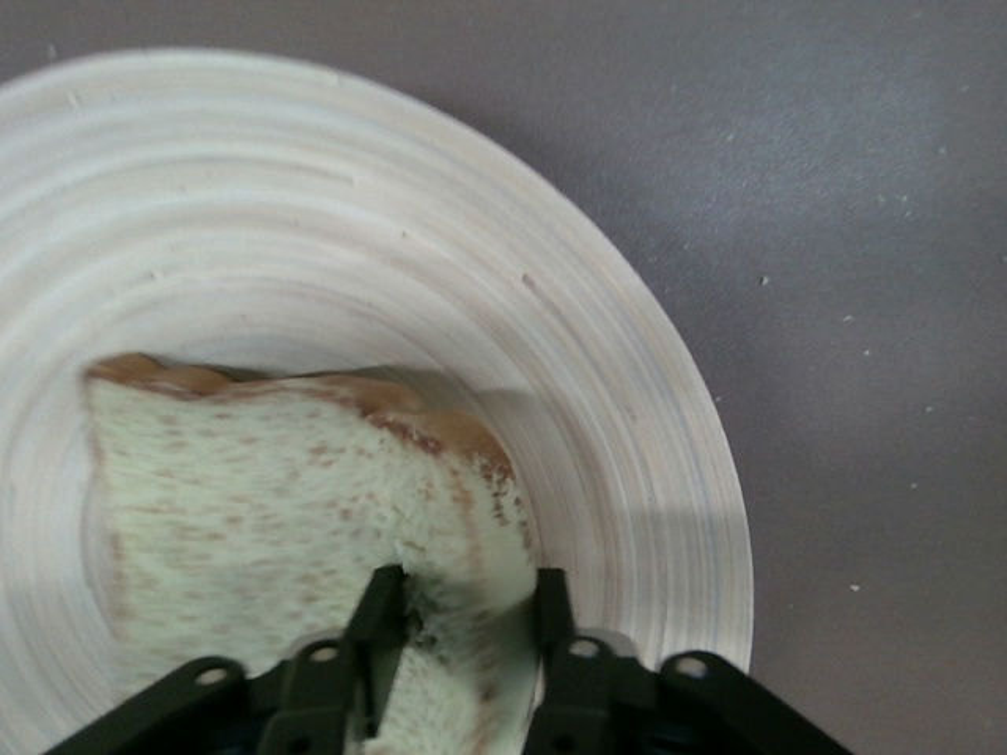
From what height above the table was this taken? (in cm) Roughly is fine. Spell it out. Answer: twenty centimetres
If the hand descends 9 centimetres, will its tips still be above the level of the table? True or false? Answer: false
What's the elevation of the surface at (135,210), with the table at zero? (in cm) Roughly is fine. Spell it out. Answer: four centimetres
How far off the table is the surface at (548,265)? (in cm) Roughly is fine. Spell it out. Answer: four centimetres
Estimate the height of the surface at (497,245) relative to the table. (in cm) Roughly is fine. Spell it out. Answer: three centimetres
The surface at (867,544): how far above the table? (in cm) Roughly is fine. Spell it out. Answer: zero centimetres
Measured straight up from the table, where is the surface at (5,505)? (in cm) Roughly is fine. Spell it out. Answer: three centimetres
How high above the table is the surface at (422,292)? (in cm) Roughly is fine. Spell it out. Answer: three centimetres
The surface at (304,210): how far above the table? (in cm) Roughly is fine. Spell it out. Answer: three centimetres
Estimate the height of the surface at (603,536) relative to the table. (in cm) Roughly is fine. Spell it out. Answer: three centimetres
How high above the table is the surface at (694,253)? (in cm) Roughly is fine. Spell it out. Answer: zero centimetres
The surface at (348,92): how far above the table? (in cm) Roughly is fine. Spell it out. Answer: four centimetres
